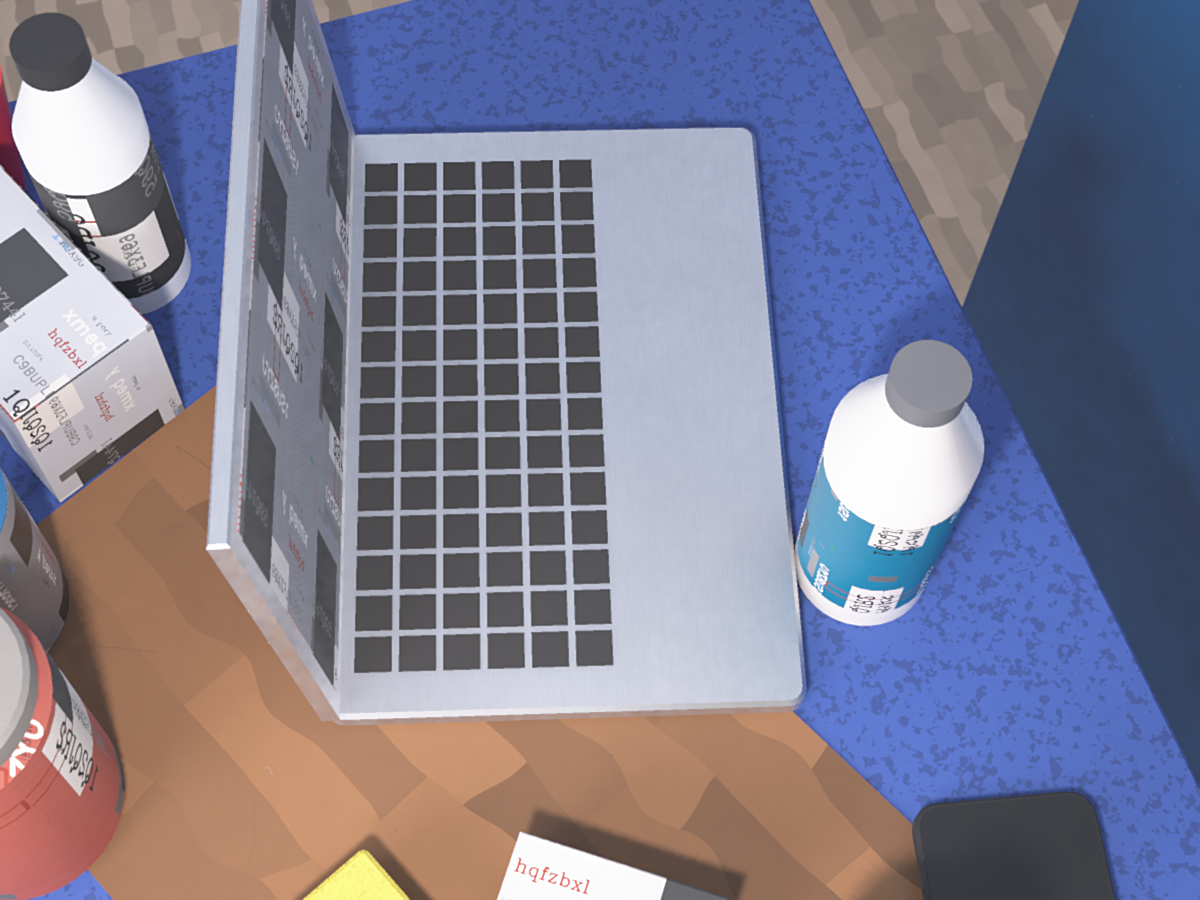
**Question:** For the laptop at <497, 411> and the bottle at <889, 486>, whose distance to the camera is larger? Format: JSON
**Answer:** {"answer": "laptop"}

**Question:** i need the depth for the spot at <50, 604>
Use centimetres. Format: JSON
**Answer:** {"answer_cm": 77.9}

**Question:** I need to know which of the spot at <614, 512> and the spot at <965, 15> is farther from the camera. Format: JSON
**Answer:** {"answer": "spot at <965, 15>"}

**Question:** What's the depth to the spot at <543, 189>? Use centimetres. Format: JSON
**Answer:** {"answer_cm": 89.8}

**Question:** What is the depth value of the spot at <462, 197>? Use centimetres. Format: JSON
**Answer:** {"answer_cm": 89.3}

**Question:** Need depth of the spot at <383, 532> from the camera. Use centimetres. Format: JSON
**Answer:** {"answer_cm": 81.4}

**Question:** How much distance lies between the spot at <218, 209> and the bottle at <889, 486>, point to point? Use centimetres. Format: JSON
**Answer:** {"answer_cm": 38.6}

